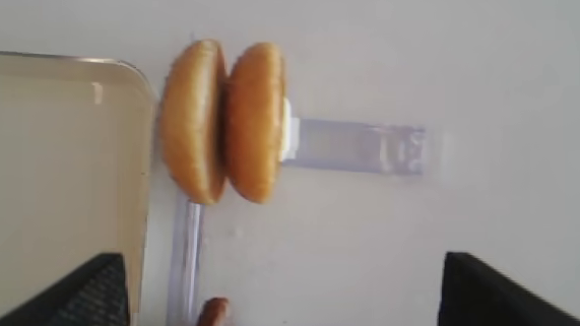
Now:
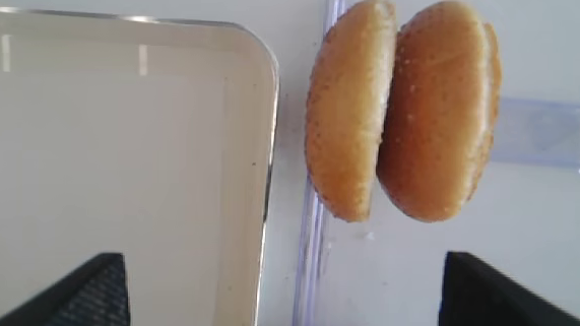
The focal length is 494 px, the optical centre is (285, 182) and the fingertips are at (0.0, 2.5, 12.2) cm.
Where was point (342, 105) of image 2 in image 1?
[176, 107]
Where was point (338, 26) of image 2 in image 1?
[180, 56]
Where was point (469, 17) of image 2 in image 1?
[268, 50]
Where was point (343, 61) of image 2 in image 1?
[177, 77]
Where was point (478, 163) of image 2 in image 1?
[276, 149]
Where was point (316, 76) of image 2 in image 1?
[164, 90]
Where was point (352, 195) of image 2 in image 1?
[191, 174]
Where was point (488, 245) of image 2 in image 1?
[326, 236]
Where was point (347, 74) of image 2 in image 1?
[179, 85]
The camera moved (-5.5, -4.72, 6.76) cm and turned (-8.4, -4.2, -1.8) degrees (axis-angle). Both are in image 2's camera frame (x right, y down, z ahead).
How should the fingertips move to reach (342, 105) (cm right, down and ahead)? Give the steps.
Same point in image 1: (176, 107)
Lens distortion: small
With the camera's turn undone = (176, 107) rotated by (8.4, 4.2, 1.8) degrees = (214, 29)
Disparity in x = 214 - 342 = -128 px
Pixels from centre = 214 - 285 = -71 px
Depth = (focal length × move right - pixels from centre × move ahead) / disparity = (494 × (-5.5) - (-71) × 6.76) / (-128) = (-2717 - (-479.96)) / (-128) = -2237.04 / (-128) = 17.5 cm
Right of the camera = (x - centre x) × depth / focal length = (342 - 285) × 17.5 / 494 = 2.0 cm
Down from the camera = (y - centre y) × depth / focal length = (105 - 182) × 17.5 / 494 = -2.7 cm
Offset = (right, down, depth) - fingertips = (2.0, -2.7, 17.5) - (0.0, 2.5, 12.2) = (2.0, -5.2, 5.3) cm
Would closing now pinch that exact spot? no
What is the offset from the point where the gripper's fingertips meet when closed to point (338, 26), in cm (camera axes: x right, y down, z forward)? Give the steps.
Same point in image 1: (180, 56)
Lens distortion: small
With the camera's turn undone = (180, 56) rotated by (8.4, 4.2, 1.8) degrees = (218, -25)
Disparity in x = 218 - 338 = -120 px
Pixels from centre = 218 - 285 = -67 px
Depth = (focal length × move right - pixels from centre × move ahead) / disparity = (494 × (-5.5) - (-67) × 6.76) / (-120) = (-2717 - (-452.92)) / (-120) = -2264.08 / (-120) = 18.9 cm
Right of the camera = (x - centre x) × depth / focal length = (338 - 285) × 18.9 / 494 = 2.0 cm
Down from the camera = (y - centre y) × depth / focal length = (26 - 182) × 18.9 / 494 = -6.0 cm
Offset = (right, down, depth) - fingertips = (2.0, -6.0, 18.9) - (0.0, 2.5, 12.2) = (2.0, -8.5, 6.7) cm
Would closing now pinch that exact spot? no
